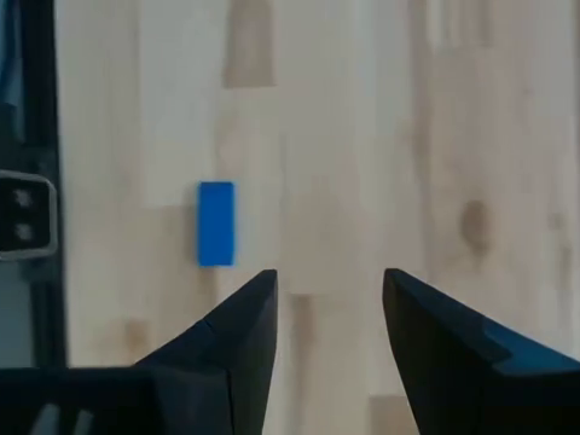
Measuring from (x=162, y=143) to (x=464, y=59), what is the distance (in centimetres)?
19.1

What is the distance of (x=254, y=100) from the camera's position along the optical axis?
239 millimetres

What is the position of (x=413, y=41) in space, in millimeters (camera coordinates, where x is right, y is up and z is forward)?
(75, 107, 236)

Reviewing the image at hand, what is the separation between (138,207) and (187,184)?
34mm

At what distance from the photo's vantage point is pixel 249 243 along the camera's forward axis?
0.784 ft

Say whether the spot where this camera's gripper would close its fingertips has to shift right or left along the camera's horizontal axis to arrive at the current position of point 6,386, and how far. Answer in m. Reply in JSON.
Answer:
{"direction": "left", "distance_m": 0.039}

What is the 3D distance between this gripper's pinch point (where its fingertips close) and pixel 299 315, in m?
0.136

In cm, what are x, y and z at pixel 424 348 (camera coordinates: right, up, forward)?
(2.8, -2.7, 8.0)

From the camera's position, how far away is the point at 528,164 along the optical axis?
0.235m

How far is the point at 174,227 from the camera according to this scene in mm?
240

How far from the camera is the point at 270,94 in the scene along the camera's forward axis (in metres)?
0.239

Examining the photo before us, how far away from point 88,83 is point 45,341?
16.0 cm

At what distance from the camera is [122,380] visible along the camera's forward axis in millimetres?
36

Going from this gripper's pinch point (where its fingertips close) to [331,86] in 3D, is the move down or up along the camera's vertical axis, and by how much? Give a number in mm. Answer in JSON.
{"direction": "up", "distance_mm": 98}

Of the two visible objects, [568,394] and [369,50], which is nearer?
[568,394]

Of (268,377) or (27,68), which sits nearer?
(268,377)

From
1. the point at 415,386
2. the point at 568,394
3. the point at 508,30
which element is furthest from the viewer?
the point at 508,30

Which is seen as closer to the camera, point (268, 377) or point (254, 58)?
point (268, 377)

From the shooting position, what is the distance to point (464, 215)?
0.774 ft

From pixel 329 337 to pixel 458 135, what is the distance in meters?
0.145

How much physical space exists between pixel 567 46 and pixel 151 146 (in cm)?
26.1

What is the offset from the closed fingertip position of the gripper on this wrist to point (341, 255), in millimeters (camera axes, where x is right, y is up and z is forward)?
(18, -4, 129)

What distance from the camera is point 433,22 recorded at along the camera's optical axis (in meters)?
0.236

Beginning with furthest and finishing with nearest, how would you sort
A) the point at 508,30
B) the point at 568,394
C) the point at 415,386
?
the point at 508,30, the point at 415,386, the point at 568,394

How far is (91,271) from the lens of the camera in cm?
24.2

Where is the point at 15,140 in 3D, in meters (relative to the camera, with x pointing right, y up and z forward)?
(-0.156, 0.044, 0.224)

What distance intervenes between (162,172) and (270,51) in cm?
9.8
